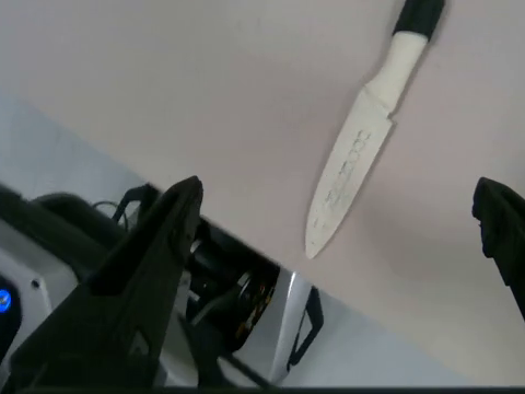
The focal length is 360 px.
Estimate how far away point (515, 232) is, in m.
0.094
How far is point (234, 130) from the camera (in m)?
0.222
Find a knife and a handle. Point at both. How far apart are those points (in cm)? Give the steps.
Knife: at (366, 126), depth ≈ 20.8 cm
Handle: at (424, 22), depth ≈ 19.4 cm
Difference across the image ≈ 6.2 cm
Depth difference = 20.8 - 19.4 = 1.4 cm
Distance = √(difference across the image² + depth difference²) = √(6.2² + 1.4²) = 6.4 cm
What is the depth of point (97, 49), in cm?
23.1
